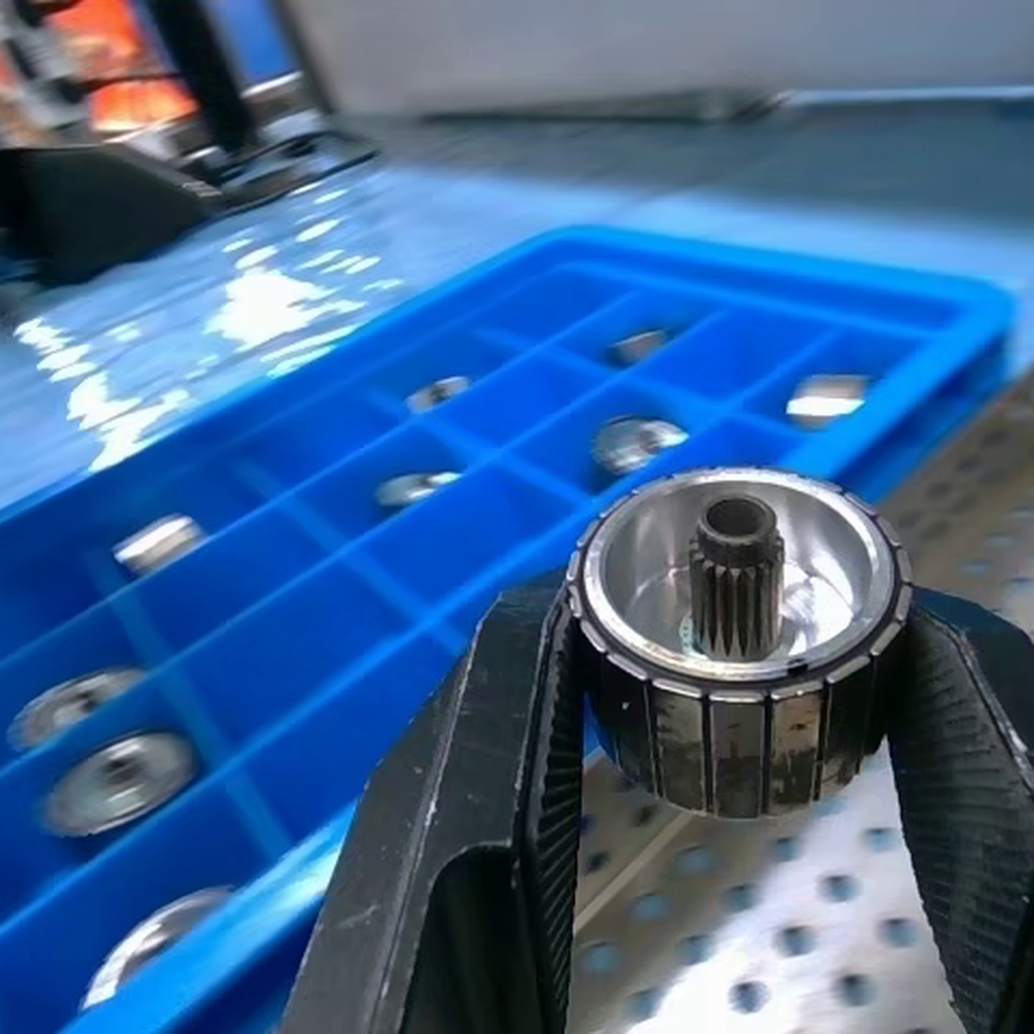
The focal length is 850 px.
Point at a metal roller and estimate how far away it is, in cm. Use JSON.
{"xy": [737, 640], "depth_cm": 8.2}
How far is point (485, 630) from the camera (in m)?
0.079
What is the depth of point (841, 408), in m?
0.247
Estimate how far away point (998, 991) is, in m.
0.064
